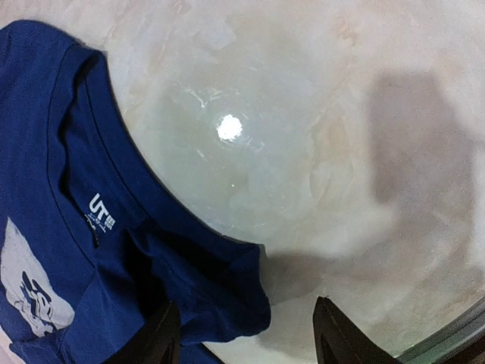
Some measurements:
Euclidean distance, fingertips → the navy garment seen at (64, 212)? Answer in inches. 5.5 in
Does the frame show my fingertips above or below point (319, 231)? below
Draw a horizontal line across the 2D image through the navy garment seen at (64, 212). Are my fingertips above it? no
